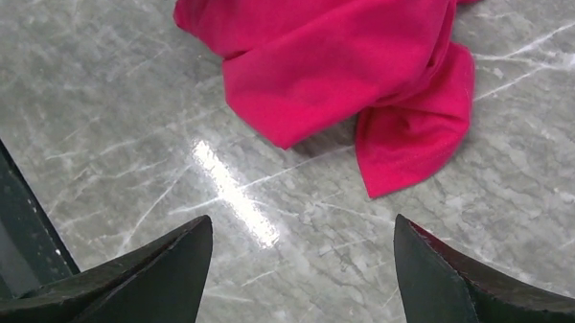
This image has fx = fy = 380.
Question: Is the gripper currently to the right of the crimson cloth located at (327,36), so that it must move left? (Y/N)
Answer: N.

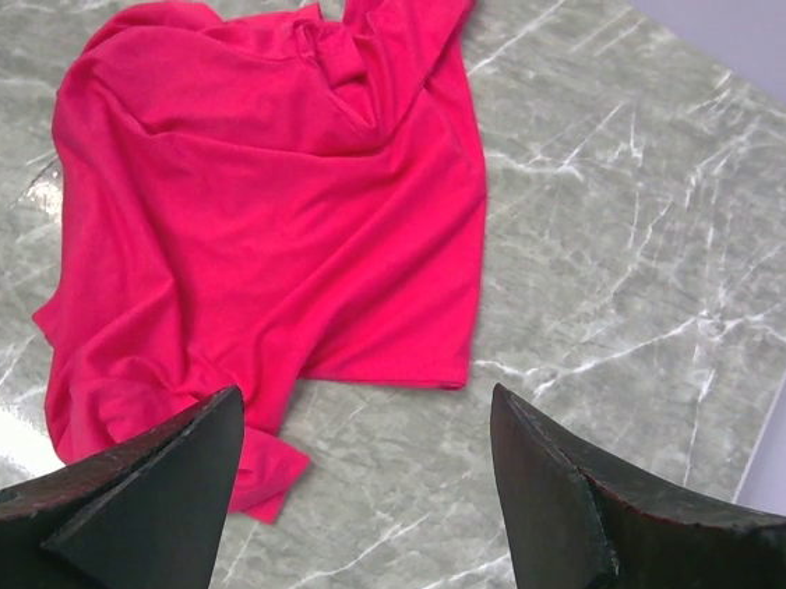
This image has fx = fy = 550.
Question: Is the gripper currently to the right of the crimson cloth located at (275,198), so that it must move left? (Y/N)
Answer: Y.

